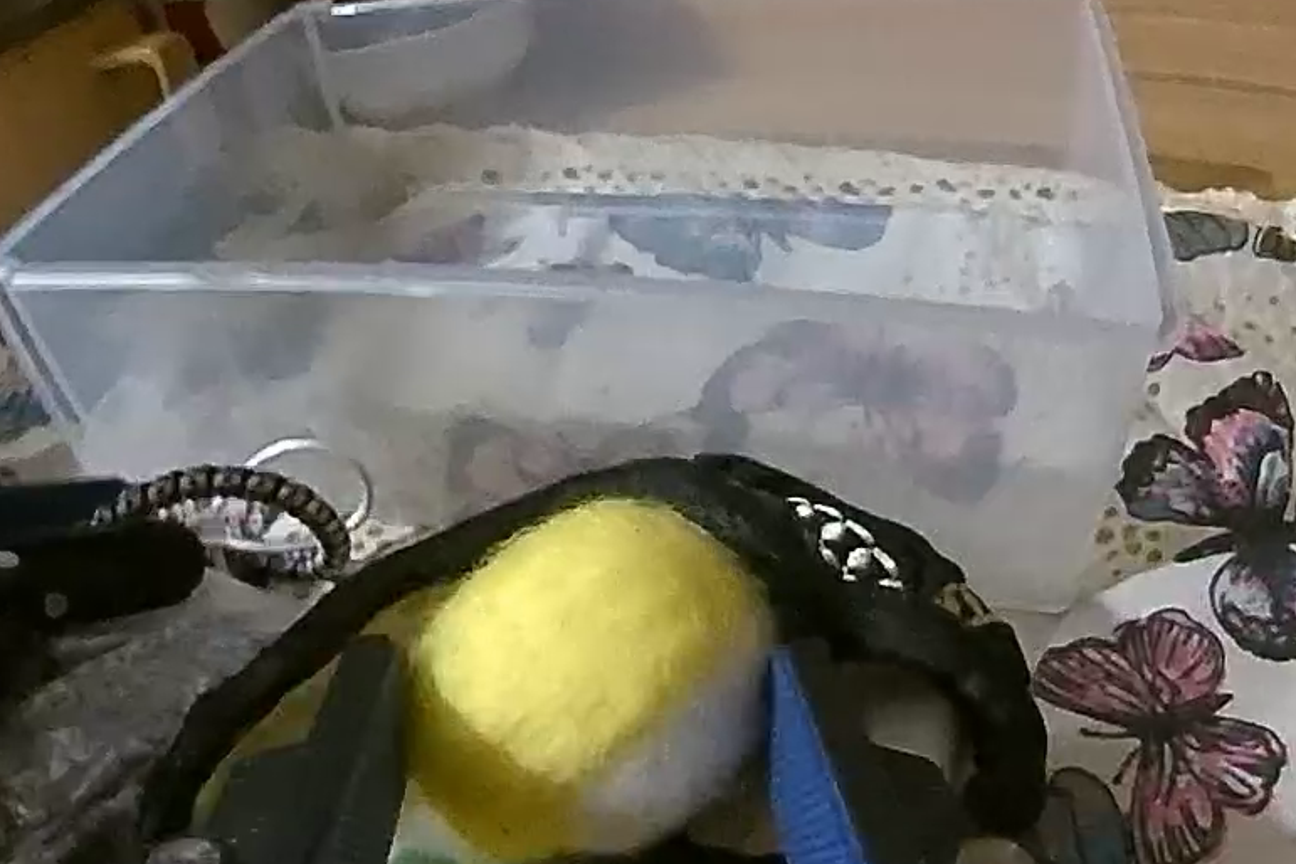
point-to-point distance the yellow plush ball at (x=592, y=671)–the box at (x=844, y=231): 0.224 meters
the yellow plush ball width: 0.044 meters
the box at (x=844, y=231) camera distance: 0.299 meters
